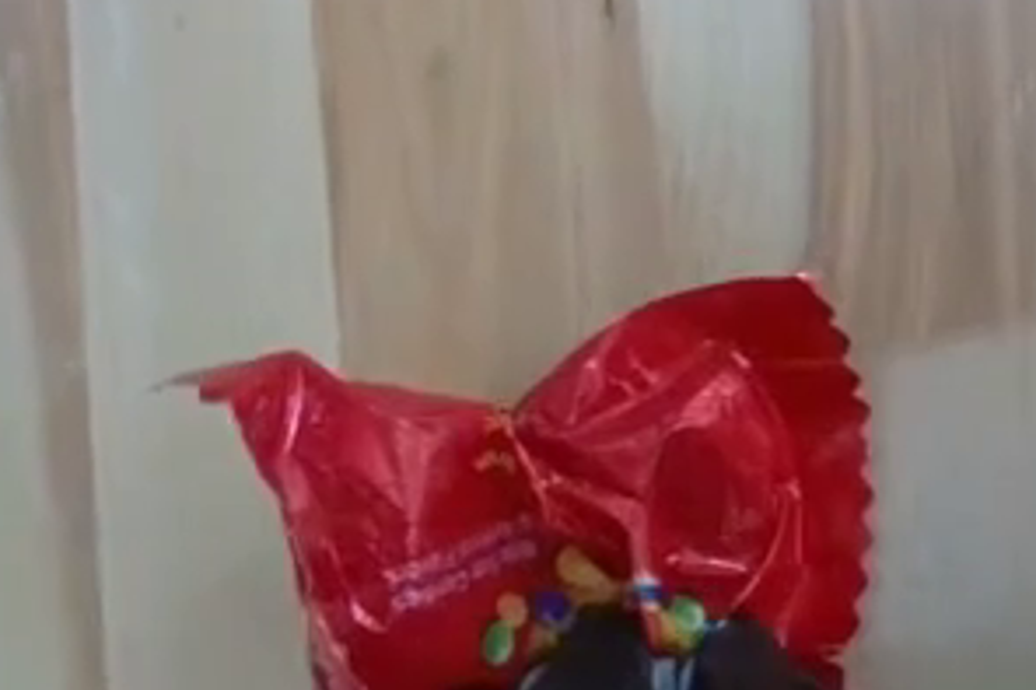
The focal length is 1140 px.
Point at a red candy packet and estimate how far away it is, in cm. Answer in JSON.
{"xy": [656, 492], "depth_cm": 10.3}
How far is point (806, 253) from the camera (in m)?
0.103
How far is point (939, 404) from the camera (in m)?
0.098
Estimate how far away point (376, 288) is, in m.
0.124
